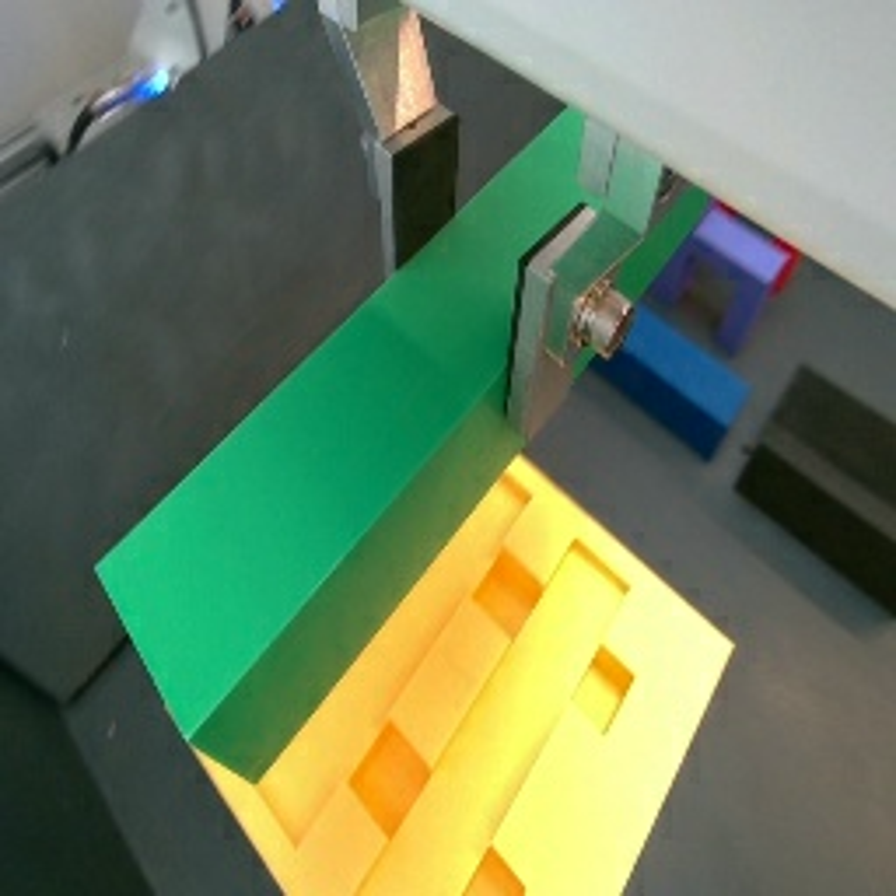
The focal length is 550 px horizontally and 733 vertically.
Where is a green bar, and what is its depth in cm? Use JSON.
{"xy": [257, 582], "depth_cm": 11.6}
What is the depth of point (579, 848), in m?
0.270
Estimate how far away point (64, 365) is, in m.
0.347
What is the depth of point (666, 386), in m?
0.414
